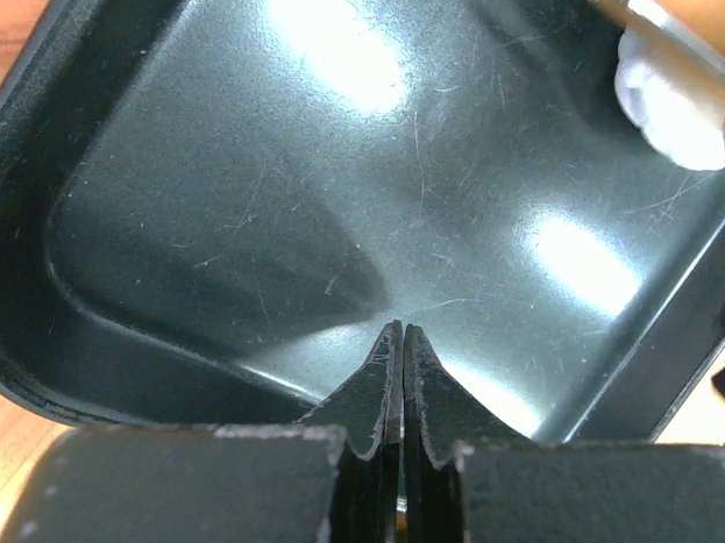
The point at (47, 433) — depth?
13.9 centimeters.
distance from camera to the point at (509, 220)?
16.5 centimeters.
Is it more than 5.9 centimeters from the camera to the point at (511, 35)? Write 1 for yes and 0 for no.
1
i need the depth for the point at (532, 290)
18.0 centimeters.
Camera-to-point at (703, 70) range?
12.7 centimeters.
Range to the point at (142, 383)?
12.8 centimeters.
